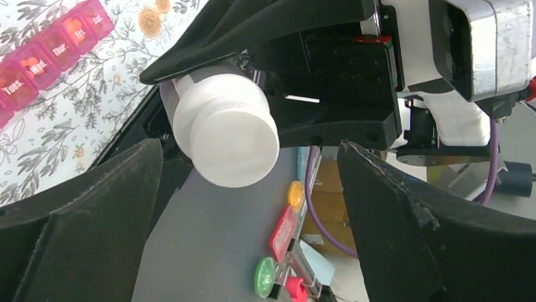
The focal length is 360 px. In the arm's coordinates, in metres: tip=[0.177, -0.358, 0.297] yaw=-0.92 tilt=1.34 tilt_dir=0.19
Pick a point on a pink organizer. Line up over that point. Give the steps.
Pink organizer: pixel (33, 69)
Spot straight below the gripper: (216, 149)
Gap right in the picture ~ 0.052 m (as if seen from straight overhead; perspective puts the point's pixel left of the landing spot)
Gap up in the picture ~ 0.078 m
Picture right, in the arm's axes = (cos(yaw), sin(yaw)) = (cos(-0.92), sin(-0.92)) = (0.606, -0.796)
Picture up, in the arm's axes = (-sin(yaw), cos(yaw)) = (0.796, 0.606)
Move = gap right * picture right + gap up * picture up = 0.052 * (0.606, -0.796) + 0.078 * (0.796, 0.606) = (0.094, 0.006) m
Goal = tip + move = (0.177, -0.358) + (0.094, 0.006) = (0.271, -0.352) m
Length of the move = sqrt(0.094**2 + 0.006**2) = 0.094 m
Lined up before the move (within 0.02 m)? 0.094 >= 0.02, so no
